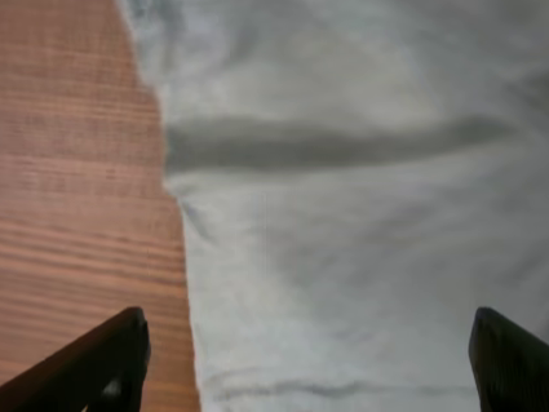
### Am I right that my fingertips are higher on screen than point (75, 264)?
No.

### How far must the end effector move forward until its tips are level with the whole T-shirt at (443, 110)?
Projected onto the approach axis, the distance from the fingertips to the whole T-shirt comes to 6.1 cm.

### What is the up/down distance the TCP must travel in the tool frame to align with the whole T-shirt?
In the tool frame, the up-or-down offset from the tool line to the whole T-shirt is 3.3 cm up.

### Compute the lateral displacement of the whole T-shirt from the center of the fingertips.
Seen from the wrist camera, the whole T-shirt is offset from the fingertips by 4.3 cm to the right.

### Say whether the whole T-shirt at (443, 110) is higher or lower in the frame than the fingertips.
In the frame, the whole T-shirt at (443, 110) appears higher than the fingertips.

